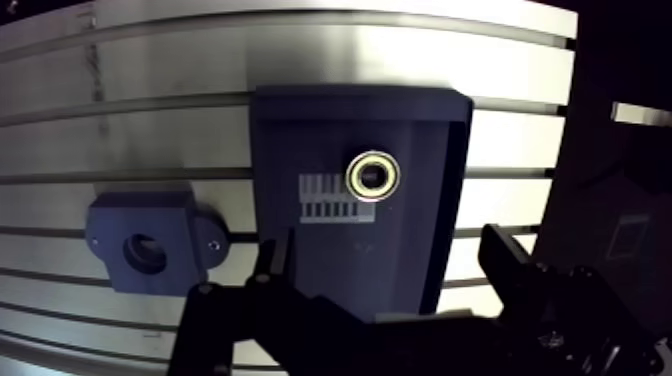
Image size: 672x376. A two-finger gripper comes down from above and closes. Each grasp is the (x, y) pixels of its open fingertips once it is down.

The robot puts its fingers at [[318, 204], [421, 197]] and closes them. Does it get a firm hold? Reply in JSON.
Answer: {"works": false, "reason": "slips"}

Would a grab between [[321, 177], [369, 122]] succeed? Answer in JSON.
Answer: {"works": false, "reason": "slips"}

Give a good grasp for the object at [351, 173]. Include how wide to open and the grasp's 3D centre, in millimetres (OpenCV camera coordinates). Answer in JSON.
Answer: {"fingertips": [[330, 187], [411, 156]], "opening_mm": 55, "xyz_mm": [31, -13, 242]}

